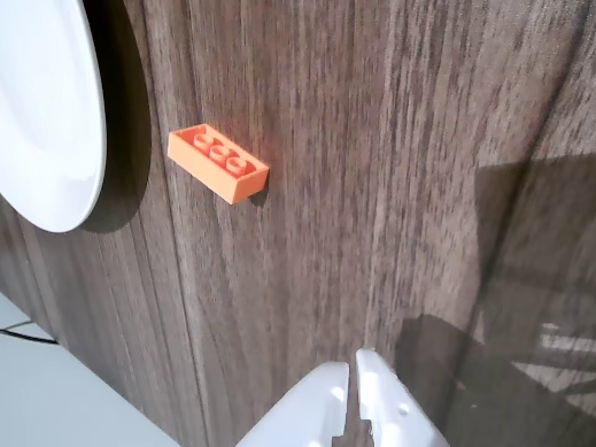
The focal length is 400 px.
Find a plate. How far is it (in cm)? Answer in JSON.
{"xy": [37, 114], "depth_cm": 23.1}
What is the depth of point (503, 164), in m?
0.102
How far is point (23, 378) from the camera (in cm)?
47.7
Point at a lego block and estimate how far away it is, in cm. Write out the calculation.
Pixel: (201, 148)
Opposite edges: (173, 131), (258, 191)
Span in the image = √((258 - 173)² + (191 - 131)²) = 104 px
Physical span ≈ 3.9 cm
Distance = focal length · physical span / span in the image = 400 · 3.9 / 104 = 15.0 cm
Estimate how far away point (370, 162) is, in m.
0.124
